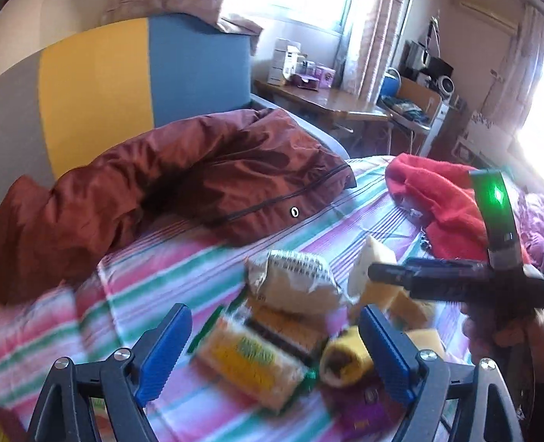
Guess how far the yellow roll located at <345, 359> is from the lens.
16.7 centimeters
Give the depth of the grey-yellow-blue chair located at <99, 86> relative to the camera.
48.7 centimeters
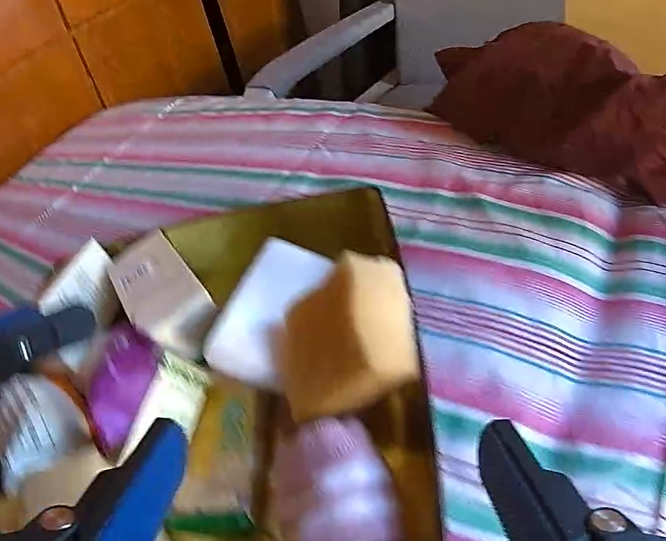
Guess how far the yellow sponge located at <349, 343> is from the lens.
19.7 centimeters
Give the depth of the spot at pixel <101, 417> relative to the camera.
20.3 centimeters
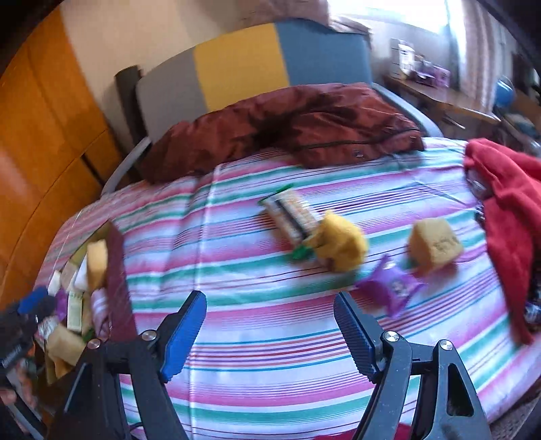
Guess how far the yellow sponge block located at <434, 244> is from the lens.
18.3 centimeters
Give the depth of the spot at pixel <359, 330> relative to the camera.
7.9 centimeters
